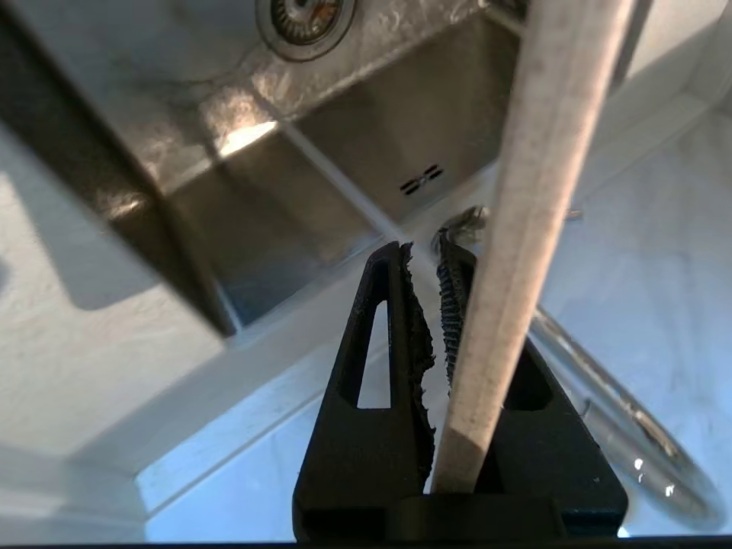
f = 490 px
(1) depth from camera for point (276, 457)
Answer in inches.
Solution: Approx. 19.5in
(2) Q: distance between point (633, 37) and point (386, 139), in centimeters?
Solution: Approx. 27.2cm
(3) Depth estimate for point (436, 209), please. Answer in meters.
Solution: Approx. 0.507m
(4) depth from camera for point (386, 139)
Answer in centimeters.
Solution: Approx. 54.9cm
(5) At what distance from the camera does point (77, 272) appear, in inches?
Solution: Approx. 11.4in
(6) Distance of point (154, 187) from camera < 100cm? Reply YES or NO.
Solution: YES
